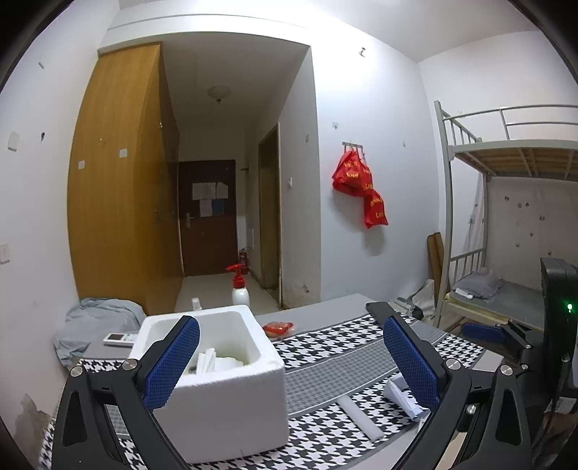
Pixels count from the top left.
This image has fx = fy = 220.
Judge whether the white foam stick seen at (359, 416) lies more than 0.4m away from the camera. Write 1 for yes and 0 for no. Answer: 0
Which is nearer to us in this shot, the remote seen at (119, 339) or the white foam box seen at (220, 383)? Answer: The white foam box
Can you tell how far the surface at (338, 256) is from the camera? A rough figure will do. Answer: 1.7m
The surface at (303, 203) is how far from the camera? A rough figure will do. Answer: 1.8m
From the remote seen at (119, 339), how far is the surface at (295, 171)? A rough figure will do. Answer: 1.8m
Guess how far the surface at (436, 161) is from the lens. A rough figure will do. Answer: 2.0m
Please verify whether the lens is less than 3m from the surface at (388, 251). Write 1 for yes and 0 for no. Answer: 1
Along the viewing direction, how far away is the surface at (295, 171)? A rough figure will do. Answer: 1.9m
